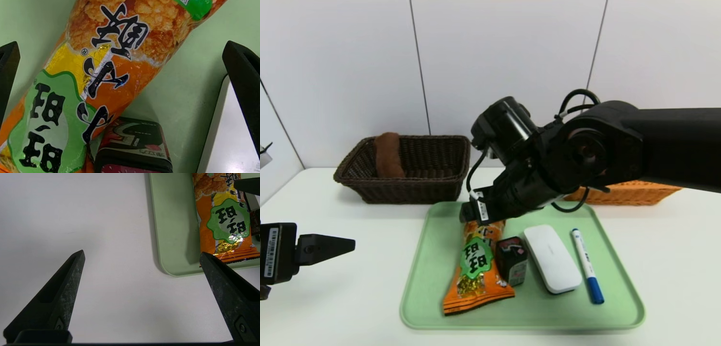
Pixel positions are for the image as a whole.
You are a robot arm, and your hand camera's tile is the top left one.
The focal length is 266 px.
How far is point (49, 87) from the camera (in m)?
0.164
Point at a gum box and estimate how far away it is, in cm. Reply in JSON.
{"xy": [133, 161], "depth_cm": 13.6}
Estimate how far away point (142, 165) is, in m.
0.135
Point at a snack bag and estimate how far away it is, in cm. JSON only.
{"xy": [120, 35], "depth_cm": 15.3}
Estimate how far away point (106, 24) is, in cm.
15.6
